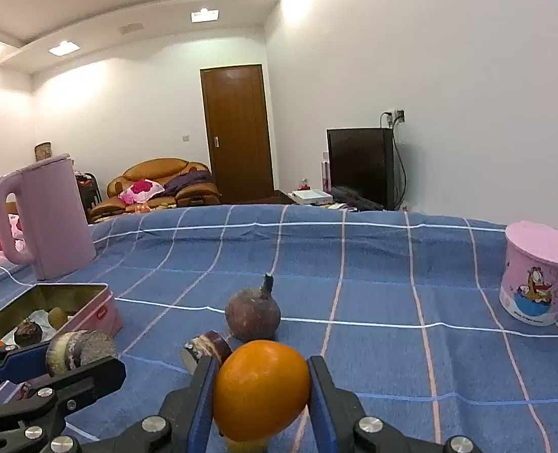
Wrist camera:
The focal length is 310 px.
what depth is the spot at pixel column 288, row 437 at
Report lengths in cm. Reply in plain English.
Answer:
Somewhere near 16 centimetres.
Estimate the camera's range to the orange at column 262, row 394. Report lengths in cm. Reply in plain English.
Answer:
9 centimetres or so.
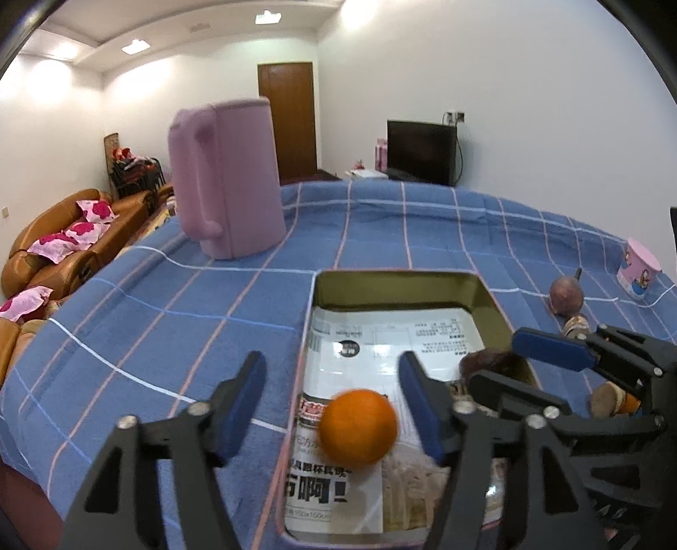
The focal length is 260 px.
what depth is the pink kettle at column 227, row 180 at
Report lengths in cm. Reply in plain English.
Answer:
Somewhere near 29 centimetres.
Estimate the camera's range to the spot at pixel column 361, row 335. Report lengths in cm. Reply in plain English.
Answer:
22 centimetres or so.
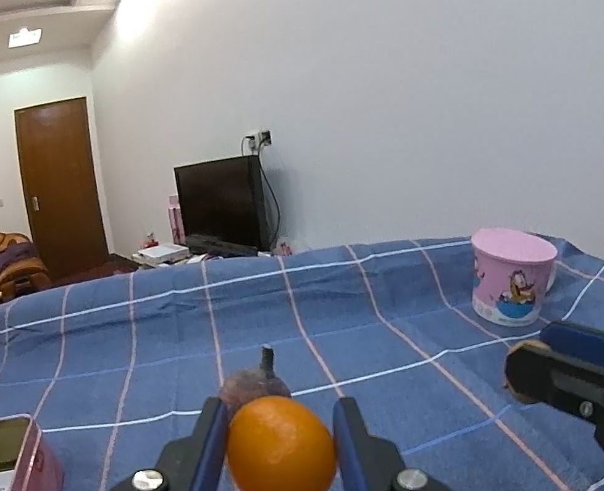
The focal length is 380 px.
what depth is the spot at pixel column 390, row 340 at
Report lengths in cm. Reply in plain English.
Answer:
Somewhere near 35 centimetres.
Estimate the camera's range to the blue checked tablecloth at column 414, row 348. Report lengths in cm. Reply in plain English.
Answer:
33 centimetres or so.
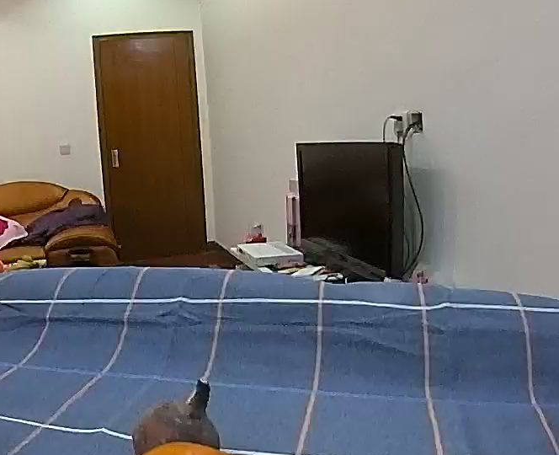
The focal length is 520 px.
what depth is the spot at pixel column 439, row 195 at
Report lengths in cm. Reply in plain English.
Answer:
Somewhere near 165 centimetres.
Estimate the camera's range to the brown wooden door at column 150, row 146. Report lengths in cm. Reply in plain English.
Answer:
446 centimetres or so.
